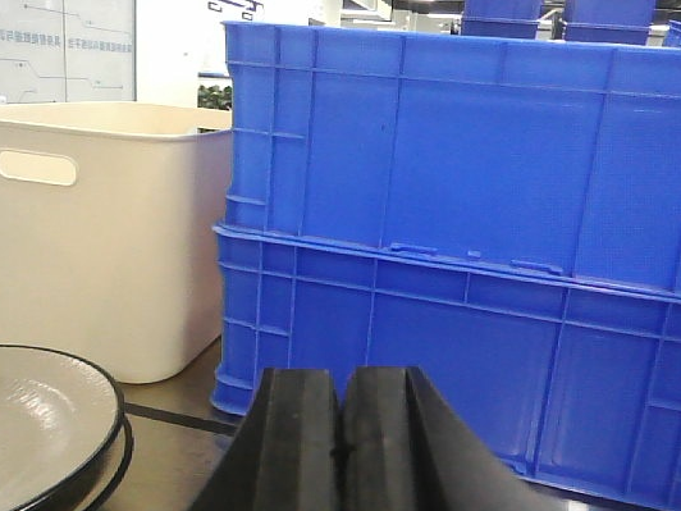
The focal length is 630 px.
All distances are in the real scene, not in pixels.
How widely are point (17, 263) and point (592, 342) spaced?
48.2cm

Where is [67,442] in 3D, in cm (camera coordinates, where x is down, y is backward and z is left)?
(11.3, -38.7, 16.5)

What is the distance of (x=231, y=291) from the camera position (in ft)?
1.71

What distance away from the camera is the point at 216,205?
59.3cm

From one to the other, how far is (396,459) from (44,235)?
0.53m

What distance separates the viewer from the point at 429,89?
0.44m

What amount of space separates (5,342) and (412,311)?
1.281 ft

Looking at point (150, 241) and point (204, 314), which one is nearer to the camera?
point (150, 241)

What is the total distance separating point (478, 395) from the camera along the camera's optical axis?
19.11 inches

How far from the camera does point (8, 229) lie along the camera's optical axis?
55.7 cm

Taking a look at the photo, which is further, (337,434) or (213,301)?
(213,301)

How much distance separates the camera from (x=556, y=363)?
1.517ft

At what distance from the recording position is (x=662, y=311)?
437mm

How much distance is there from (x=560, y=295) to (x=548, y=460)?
129 millimetres

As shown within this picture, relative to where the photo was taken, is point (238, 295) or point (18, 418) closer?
point (18, 418)

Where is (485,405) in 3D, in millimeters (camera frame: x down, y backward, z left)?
(114, -486, -111)

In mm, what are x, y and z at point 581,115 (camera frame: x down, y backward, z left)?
(-93, -422, -160)

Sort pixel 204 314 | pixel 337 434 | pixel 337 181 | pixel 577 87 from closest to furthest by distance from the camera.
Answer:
pixel 337 434 → pixel 577 87 → pixel 337 181 → pixel 204 314

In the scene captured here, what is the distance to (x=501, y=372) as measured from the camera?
47.6 cm

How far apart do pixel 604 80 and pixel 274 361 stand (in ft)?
1.06

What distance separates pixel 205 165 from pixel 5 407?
24.4cm

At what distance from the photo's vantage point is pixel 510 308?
46.3 centimetres

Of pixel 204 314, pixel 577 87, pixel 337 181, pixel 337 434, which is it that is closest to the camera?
pixel 337 434
